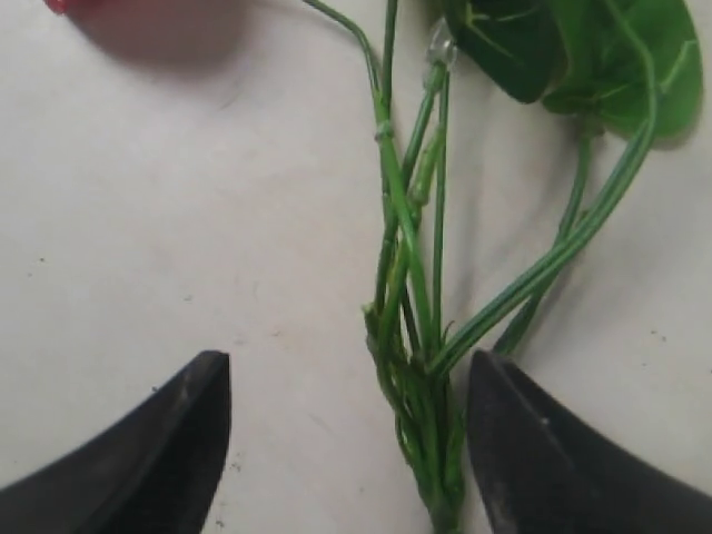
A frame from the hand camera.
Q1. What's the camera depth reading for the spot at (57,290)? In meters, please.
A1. roughly 0.213m

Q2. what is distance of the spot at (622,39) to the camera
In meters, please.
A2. roughly 0.196m

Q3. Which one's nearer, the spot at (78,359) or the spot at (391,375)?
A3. the spot at (391,375)

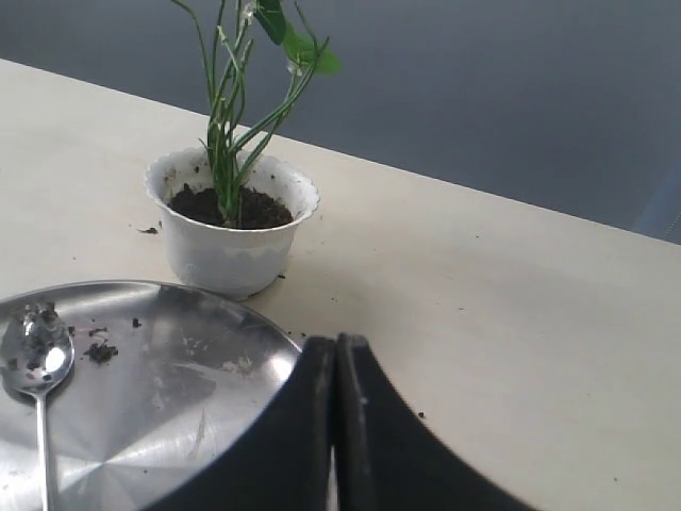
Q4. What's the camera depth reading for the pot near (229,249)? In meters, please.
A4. roughly 0.357m

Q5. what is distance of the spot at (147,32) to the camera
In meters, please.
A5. roughly 0.975m

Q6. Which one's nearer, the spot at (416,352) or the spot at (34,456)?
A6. the spot at (34,456)

